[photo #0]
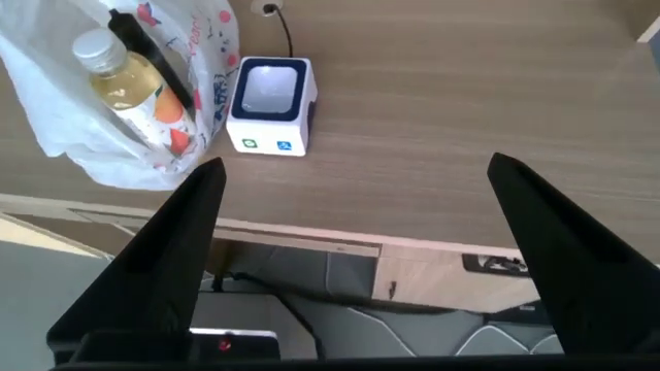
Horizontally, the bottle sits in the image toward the left.
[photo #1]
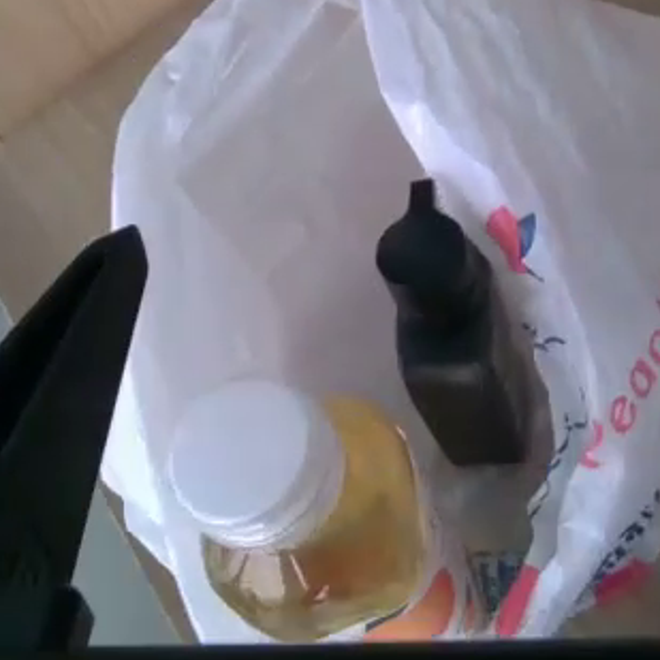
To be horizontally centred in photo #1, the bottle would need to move left.
